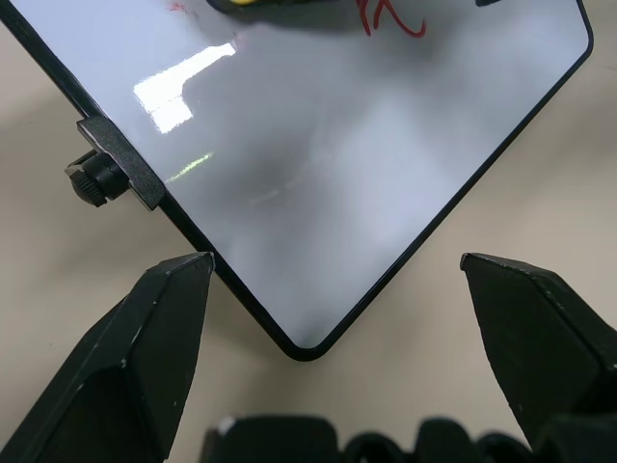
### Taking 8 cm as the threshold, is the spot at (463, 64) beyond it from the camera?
Yes.

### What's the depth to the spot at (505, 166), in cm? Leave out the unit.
19.5

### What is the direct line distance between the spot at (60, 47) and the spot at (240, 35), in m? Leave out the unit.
0.054

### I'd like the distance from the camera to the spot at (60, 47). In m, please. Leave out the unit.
0.104

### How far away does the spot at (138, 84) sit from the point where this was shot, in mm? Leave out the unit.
113

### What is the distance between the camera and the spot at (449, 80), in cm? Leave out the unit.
17.3

